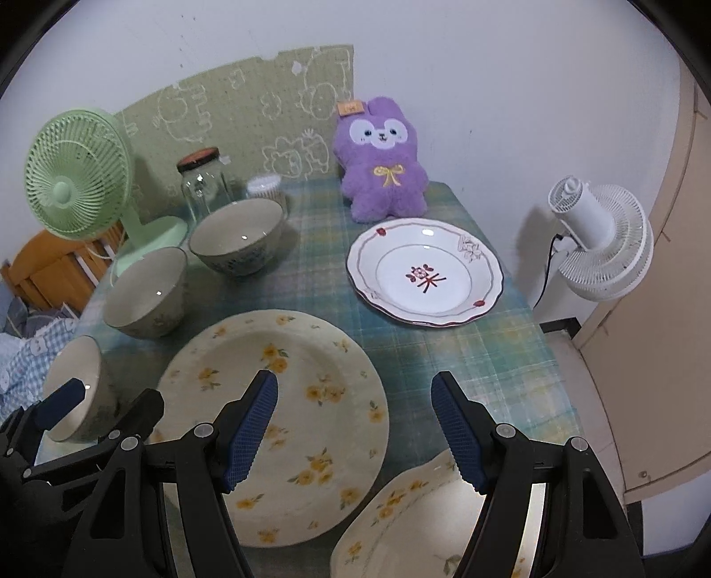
Between the surface at (451, 311) and the surface at (398, 255), which is nearer the lens? the surface at (451, 311)
Between the surface at (275, 95) and the surface at (336, 321), which is nearer the lens? the surface at (336, 321)
Between the surface at (545, 354) and the surface at (194, 306), which is nearer the lens? the surface at (545, 354)
Estimate how far the surface at (545, 354) lies from the surface at (318, 375) in the physical scene. In centimetres, please. No need to be exact. 24cm
Give the depth of the surface at (318, 375) relative to the camera. In centimetres, please. No need to be exact. 23cm
